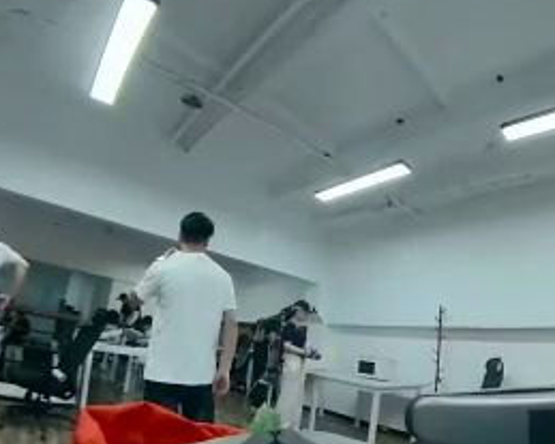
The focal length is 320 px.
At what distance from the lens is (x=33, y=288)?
162.05 inches

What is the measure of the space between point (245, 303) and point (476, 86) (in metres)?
4.563

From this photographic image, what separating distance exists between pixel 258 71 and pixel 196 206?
77.79 inches

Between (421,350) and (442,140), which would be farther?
(421,350)

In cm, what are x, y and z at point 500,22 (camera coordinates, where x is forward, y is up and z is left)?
(210.7, 160.8, -171.7)

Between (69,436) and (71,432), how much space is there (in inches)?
4.86

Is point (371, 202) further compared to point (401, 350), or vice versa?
point (371, 202)

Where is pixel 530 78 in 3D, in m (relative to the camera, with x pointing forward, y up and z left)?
(2.397, 1.335, -2.208)

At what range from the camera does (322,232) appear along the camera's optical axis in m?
5.492

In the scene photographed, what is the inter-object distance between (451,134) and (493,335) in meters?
2.233

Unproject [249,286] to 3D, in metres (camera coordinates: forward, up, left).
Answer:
(5.609, -1.131, 0.492)

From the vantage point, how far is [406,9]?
225.7cm

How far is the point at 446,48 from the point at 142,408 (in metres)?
3.171

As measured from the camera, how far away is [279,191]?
4.855 metres

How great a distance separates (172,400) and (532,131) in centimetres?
315.0

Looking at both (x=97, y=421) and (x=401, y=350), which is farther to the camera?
(x=401, y=350)

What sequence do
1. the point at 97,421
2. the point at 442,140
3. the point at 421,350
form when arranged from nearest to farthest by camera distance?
1. the point at 97,421
2. the point at 442,140
3. the point at 421,350

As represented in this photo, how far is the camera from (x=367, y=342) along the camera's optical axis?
424.9cm

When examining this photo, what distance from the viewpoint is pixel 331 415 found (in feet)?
14.037

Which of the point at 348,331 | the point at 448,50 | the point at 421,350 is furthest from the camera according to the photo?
the point at 348,331

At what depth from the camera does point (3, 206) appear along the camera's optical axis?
390.9cm

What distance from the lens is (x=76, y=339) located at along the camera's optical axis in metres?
2.406

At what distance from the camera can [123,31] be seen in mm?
1929
